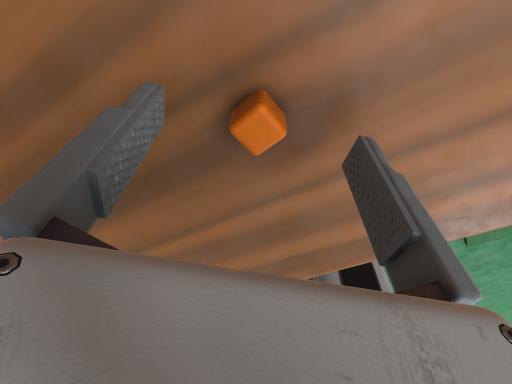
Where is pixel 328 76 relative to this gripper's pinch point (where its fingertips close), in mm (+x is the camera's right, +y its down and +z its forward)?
(38, -32, 7)

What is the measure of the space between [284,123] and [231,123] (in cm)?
3.1

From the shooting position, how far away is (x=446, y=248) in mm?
88

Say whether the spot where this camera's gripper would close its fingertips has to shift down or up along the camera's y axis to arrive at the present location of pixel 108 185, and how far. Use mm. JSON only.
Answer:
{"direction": "down", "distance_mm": 32}

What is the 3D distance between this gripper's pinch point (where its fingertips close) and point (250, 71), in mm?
36

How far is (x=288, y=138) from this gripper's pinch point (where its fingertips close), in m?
0.04

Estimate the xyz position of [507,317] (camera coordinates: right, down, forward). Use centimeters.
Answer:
(196.6, 98.1, 201.7)

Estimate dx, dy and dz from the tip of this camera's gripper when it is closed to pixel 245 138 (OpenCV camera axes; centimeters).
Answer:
(-0.9, 0.3, 0.6)

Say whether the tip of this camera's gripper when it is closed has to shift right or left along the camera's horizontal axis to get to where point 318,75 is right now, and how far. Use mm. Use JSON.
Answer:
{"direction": "right", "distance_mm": 33}

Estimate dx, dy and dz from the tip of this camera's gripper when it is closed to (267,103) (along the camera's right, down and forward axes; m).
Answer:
(0.003, -0.015, 0.000)

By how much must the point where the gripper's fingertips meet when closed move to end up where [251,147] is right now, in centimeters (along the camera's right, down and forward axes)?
(-0.6, 0.8, 1.0)

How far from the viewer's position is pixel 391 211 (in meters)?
0.10

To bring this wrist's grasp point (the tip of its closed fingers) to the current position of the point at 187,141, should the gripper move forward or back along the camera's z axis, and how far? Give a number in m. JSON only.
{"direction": "forward", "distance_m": 0.038}

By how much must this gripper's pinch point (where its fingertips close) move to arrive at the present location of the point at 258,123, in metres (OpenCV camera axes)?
(-0.002, -0.003, -0.001)

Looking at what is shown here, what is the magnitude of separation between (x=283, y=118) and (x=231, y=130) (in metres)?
0.03

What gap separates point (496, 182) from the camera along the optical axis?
198 mm

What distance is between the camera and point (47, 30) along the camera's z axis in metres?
0.14

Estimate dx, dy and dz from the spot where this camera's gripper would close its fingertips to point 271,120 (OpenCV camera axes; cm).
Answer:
(0.5, -0.5, -0.2)

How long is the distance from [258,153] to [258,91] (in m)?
0.04

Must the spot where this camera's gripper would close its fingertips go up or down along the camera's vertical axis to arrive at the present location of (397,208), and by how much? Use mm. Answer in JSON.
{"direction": "down", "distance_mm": 41}
